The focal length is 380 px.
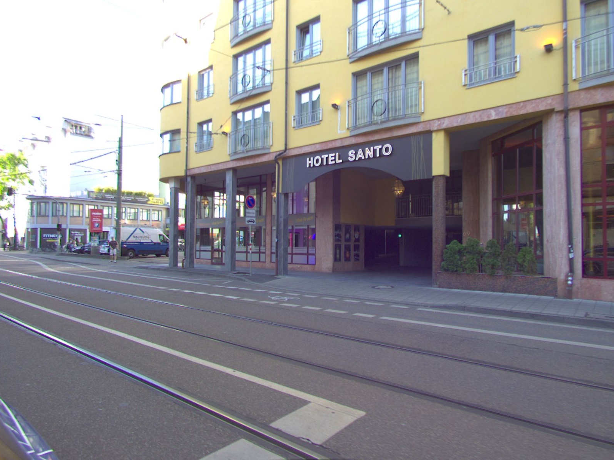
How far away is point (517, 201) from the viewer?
13.7m

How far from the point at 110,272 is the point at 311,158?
44.9 ft

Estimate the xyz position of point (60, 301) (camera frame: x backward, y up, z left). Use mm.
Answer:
(-10262, -1840, 6483)

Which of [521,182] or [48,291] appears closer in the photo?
[48,291]

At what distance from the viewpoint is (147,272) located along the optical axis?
880 inches

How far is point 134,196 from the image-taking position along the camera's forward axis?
5488 cm

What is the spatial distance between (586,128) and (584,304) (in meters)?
4.39

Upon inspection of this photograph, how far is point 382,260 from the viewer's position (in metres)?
30.8

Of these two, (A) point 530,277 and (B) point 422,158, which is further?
(B) point 422,158

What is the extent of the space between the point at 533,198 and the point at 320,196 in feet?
29.9

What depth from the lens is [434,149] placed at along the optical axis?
478 inches

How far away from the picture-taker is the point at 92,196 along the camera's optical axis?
5046 cm

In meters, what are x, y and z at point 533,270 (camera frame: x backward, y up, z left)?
(-10.41, -1.09, -6.27)

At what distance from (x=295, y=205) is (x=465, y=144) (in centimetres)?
890

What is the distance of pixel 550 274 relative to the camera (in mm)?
10218

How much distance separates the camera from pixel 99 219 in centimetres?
3449

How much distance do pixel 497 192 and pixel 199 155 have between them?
570 inches

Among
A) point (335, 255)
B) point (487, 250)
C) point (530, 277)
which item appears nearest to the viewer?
point (530, 277)

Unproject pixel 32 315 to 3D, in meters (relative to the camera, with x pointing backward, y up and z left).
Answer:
(-7.99, -1.70, 5.62)

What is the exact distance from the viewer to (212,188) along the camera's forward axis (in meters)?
25.9

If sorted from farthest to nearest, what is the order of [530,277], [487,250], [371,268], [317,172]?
[371,268], [317,172], [487,250], [530,277]

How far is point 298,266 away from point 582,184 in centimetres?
1267

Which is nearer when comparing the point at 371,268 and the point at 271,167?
the point at 271,167
